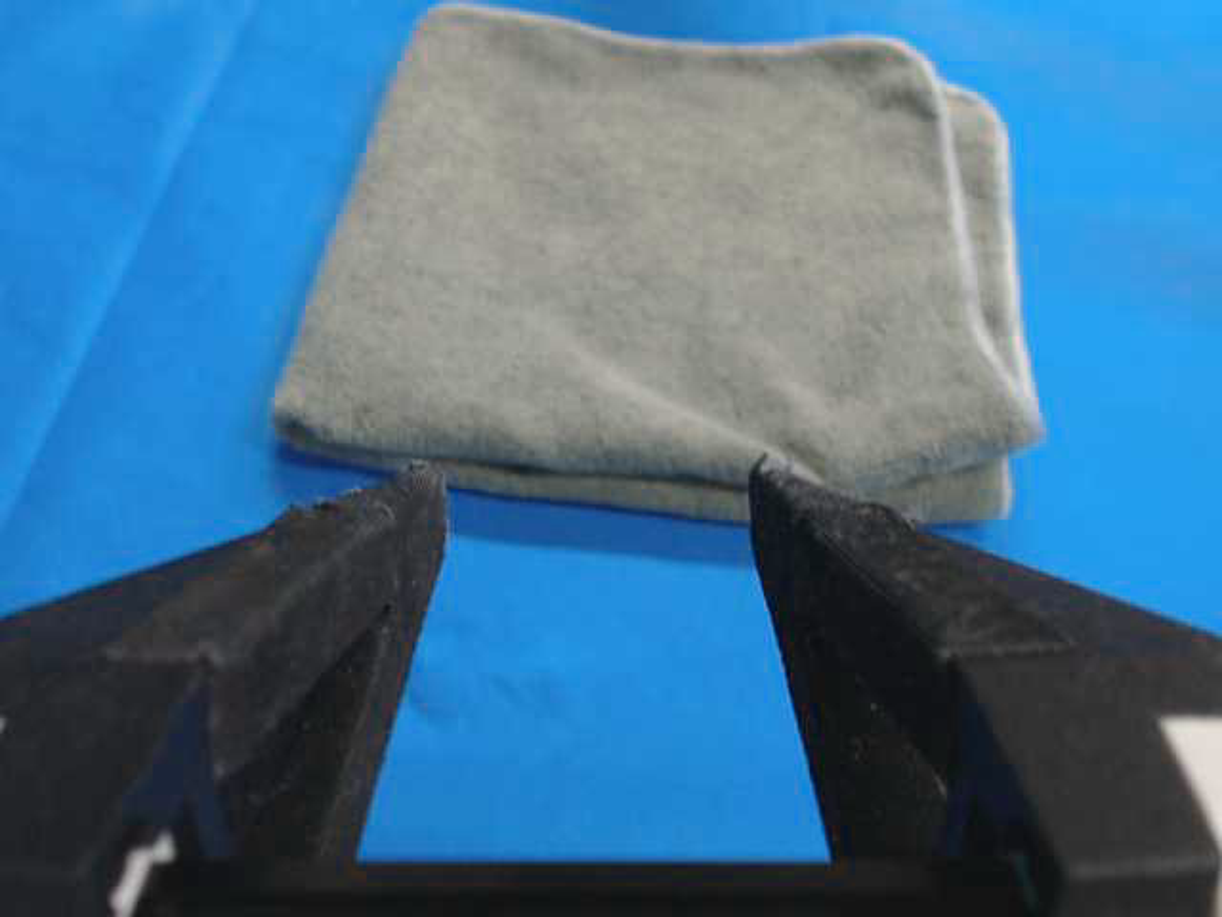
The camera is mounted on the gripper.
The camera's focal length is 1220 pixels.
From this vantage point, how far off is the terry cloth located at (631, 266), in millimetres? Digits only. 439
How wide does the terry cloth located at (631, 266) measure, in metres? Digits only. 0.229
